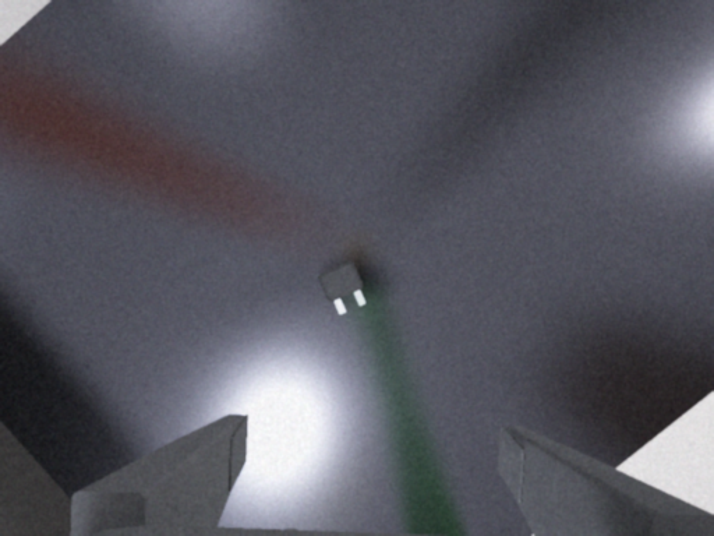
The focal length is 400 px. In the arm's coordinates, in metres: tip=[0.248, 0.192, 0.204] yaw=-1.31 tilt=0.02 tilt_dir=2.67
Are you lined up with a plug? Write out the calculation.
Plug: at (342, 284)
Spot straight below the gripper: (362, 307)
Offset right in the image ≈ -0.022 m
Offset up in the image ≈ 0.026 m
Image right, in the arm's axes = (cos(yaw), sin(yaw)) = (cos(-1.31), sin(-1.31)) = (0.258, -0.966)
Image up, in the arm's axes = (-sin(yaw), cos(yaw)) = (0.966, 0.258)
Move = offset right × image right + offset up × image up = -0.022 × (0.258, -0.966) + 0.026 × (0.966, 0.258) = (0.019, 0.028) m
Goal = tip + move = (0.248, 0.192) + (0.019, 0.028) = (0.267, 0.220) m
Distance to move = √(0.019² + 0.028²) = 0.034 m
Lined up (within 0.02 m)? 0.034 ≥ 0.02, so no
